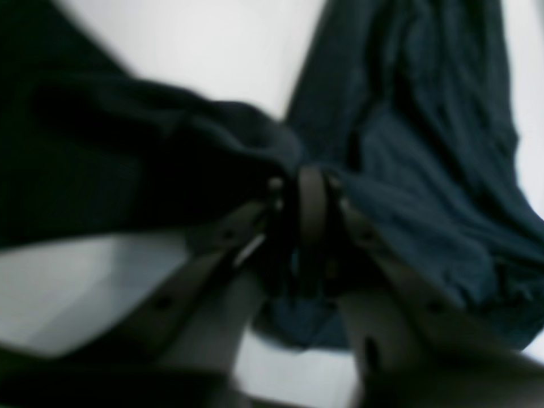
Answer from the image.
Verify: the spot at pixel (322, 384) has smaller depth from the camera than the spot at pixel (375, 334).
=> no
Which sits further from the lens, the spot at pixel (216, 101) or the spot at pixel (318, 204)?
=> the spot at pixel (216, 101)
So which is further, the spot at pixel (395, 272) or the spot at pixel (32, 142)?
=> the spot at pixel (32, 142)
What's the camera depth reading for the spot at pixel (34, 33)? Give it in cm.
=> 12.0 cm
